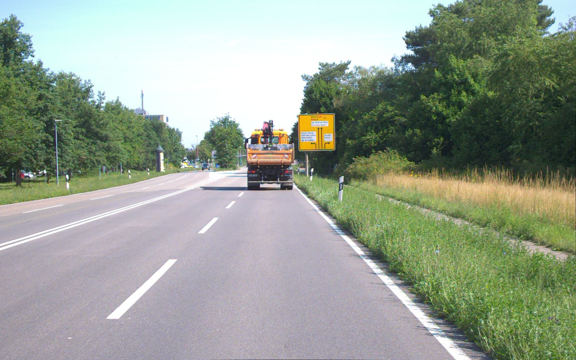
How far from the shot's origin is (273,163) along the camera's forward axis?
2160 inches

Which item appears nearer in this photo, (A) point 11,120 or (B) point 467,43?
(A) point 11,120

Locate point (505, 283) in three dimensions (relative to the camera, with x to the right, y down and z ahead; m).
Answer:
(2.33, 1.12, 10.90)

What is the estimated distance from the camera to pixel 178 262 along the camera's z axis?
49.6 feet

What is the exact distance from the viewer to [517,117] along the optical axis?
2423 inches

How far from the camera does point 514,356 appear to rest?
24.9 ft

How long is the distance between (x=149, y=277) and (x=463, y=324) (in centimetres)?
502

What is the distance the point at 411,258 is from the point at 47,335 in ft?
19.2

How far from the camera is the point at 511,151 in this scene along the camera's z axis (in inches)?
2503

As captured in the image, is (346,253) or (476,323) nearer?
(476,323)

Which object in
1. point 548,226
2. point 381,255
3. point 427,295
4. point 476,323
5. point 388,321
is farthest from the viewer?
point 548,226

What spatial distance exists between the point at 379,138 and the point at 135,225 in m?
56.9

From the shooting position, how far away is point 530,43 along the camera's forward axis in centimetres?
6196

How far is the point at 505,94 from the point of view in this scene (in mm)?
66074

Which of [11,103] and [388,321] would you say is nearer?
[388,321]

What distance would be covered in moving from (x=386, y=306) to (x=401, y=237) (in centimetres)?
503

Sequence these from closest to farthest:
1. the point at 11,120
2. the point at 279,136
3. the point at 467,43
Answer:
the point at 279,136, the point at 11,120, the point at 467,43

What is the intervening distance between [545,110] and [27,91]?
36801mm

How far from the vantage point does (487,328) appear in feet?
27.6

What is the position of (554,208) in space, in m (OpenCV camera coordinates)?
(6.31, 0.76, 24.16)

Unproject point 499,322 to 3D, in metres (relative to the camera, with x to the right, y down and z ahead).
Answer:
(1.71, 1.17, 8.25)

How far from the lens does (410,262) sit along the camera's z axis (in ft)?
41.9

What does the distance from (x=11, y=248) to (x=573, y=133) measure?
44.6m
